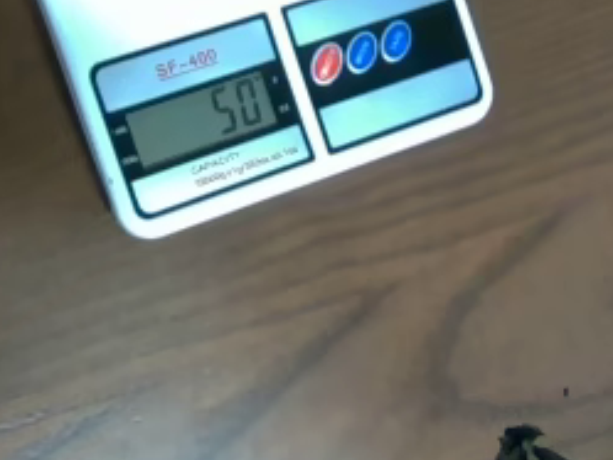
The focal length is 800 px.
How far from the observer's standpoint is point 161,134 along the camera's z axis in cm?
26.8

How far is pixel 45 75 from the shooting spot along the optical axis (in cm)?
27.4

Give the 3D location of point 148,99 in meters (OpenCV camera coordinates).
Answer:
(-0.054, -0.044, 0.266)

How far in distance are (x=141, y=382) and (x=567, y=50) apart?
0.220 m

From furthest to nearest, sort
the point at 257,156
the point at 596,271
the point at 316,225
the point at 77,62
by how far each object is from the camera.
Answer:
1. the point at 596,271
2. the point at 316,225
3. the point at 257,156
4. the point at 77,62

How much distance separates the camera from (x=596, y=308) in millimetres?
341

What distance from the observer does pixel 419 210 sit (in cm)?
32.0

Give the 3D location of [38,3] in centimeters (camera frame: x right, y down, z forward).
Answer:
(-9.7, -8.2, 27.5)

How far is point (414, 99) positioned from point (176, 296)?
0.113 m

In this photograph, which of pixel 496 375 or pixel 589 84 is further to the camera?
pixel 589 84

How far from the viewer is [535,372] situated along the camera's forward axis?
328 mm

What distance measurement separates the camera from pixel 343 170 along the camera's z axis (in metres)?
0.293

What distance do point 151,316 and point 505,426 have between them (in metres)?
0.140

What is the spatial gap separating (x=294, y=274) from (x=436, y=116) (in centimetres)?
7.8

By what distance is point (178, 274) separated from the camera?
28.3 centimetres

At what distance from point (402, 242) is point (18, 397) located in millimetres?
152

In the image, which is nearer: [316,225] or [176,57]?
[176,57]

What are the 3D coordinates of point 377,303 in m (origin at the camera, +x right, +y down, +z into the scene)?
(0.024, 0.027, 0.309)

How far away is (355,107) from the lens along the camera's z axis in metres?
0.297

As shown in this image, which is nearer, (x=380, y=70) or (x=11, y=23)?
(x=11, y=23)

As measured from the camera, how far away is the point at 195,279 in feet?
0.934

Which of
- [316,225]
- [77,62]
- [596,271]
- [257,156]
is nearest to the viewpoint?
[77,62]

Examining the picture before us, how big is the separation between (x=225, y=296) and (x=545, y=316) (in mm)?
127
